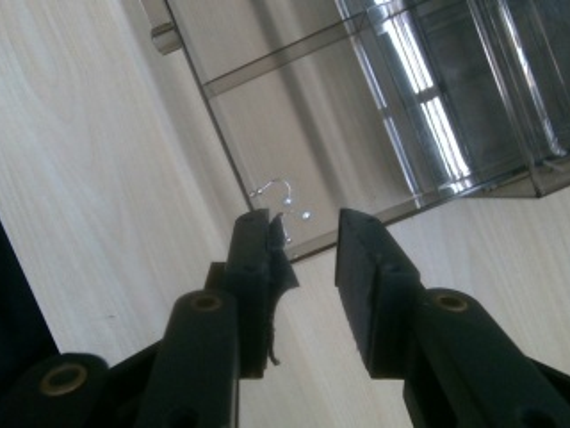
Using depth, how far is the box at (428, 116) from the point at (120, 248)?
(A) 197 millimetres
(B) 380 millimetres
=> A
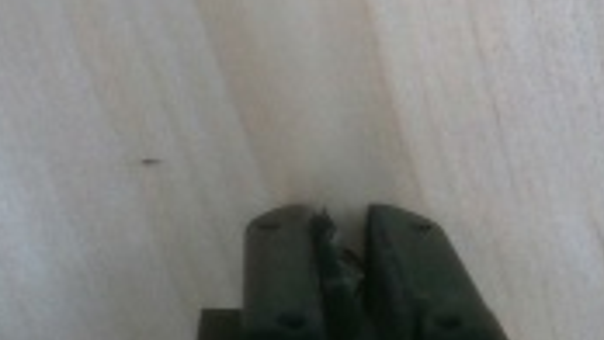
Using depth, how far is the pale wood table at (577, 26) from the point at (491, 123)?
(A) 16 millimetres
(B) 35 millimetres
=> A
